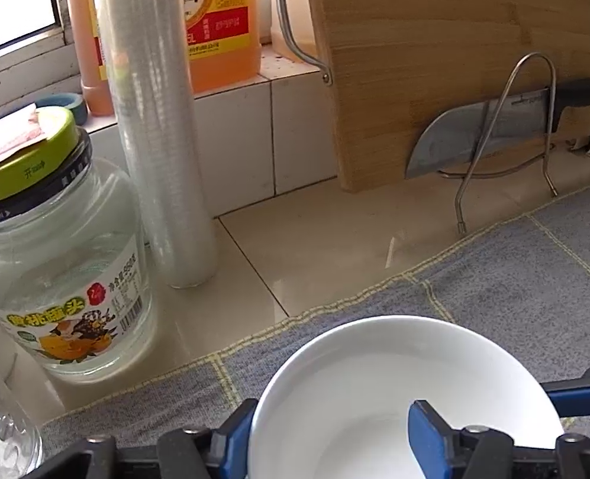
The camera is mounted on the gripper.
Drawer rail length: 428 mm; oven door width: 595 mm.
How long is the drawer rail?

428 mm

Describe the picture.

A gripper is around a white bowl on a grey mat, with a glass jar, a clear plastic roll, orange bottles, a wooden board and a knife on the tiled counter behind it.

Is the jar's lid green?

Yes, it's green.

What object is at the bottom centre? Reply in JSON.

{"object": "white bowl"}

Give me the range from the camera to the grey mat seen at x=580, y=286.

29.7 centimetres

